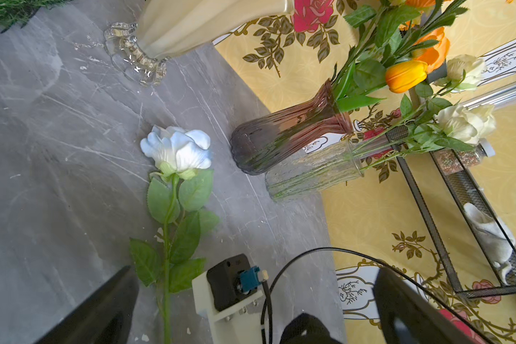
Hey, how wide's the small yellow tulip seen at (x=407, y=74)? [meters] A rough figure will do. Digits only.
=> 0.03
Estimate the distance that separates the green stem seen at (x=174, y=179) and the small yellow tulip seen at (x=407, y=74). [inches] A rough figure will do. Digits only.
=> 12
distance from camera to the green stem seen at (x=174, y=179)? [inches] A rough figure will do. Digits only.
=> 12
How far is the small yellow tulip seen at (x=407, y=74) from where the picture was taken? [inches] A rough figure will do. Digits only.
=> 12
